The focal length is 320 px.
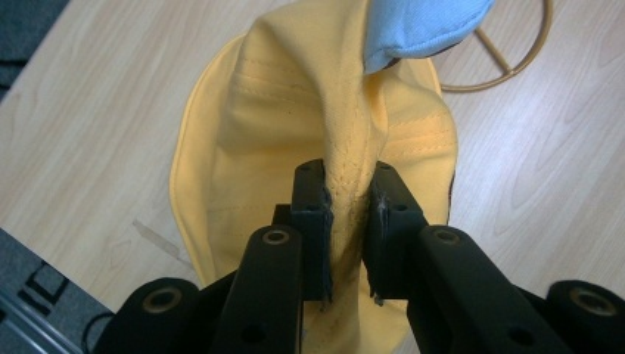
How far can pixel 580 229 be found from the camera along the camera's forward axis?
0.273 m

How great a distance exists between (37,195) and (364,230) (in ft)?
1.202

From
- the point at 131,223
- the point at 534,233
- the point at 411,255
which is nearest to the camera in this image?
the point at 411,255

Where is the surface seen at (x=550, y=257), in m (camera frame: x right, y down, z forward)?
(0.207, 0.070, 0.273)

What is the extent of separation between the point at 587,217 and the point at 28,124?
0.538 metres

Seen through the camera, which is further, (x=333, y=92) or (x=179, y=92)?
(x=179, y=92)

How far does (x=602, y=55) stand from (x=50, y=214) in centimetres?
53.9

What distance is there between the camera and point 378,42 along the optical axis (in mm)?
89

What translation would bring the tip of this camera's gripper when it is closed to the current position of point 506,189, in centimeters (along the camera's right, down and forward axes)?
(16.3, 0.5, 16.9)

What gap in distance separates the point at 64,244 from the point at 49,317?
0.940m

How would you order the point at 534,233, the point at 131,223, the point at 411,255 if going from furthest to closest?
the point at 131,223
the point at 534,233
the point at 411,255

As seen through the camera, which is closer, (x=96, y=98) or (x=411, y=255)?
(x=411, y=255)

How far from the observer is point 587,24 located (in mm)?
286

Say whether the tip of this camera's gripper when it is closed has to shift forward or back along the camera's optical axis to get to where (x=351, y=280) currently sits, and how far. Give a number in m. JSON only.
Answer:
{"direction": "back", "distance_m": 0.018}

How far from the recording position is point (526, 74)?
0.287 m

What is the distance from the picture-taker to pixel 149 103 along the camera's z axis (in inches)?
12.41

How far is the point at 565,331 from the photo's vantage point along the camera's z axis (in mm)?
55

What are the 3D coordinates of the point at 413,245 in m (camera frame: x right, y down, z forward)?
(0.024, 0.016, 0.076)

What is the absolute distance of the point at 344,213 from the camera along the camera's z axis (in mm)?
91

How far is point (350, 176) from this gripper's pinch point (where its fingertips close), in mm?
22

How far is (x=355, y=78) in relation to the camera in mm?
92

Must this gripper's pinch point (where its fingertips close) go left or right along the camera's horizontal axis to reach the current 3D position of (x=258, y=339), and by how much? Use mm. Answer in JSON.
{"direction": "left", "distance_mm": 19}

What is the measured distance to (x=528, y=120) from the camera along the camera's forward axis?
284mm

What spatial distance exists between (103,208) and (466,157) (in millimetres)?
348

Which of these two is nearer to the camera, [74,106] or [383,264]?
[383,264]

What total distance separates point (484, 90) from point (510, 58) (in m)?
0.039

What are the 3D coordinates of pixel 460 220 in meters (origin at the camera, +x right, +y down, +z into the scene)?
(0.133, 0.039, 0.283)
